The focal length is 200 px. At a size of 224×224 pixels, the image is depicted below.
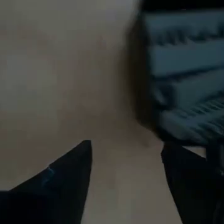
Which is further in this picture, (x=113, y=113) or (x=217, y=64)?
(x=113, y=113)

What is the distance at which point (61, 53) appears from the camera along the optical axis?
0.495 ft

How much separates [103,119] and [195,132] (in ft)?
0.25

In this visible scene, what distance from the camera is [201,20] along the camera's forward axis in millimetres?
135

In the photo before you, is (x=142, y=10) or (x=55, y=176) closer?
(x=55, y=176)

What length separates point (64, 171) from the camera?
0.07m

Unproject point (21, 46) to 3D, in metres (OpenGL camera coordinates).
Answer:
(-0.062, 0.045, -0.137)

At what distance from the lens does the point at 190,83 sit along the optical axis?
13.2 cm

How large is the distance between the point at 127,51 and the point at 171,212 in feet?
0.55

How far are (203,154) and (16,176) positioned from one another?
19.6cm

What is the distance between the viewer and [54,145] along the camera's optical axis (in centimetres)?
14.7

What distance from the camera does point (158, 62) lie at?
12.5cm

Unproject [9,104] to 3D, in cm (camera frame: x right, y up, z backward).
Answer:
(-6.8, 0.5, -13.2)

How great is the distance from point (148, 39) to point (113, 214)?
0.14 metres

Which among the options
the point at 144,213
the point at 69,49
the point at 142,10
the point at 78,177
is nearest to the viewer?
the point at 78,177

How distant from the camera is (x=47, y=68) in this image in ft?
0.48

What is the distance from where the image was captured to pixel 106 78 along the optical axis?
17.1cm
